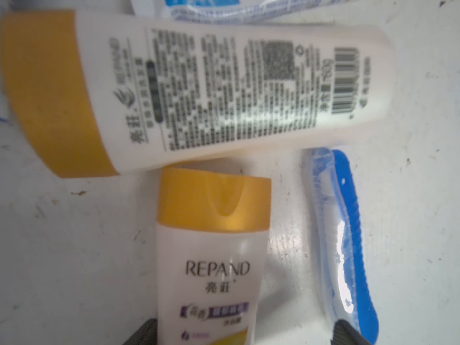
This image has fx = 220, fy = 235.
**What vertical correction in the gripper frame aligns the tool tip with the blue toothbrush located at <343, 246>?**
The up/down offset of the blue toothbrush located at <343, 246> from the tool axis, in the gripper's own frame, is 2.4 cm up.

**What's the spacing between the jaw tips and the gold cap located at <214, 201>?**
The fingertips are 6.0 cm from the gold cap located at <214, 201>.

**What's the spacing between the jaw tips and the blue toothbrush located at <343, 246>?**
The fingertips are 6.0 cm from the blue toothbrush located at <343, 246>.

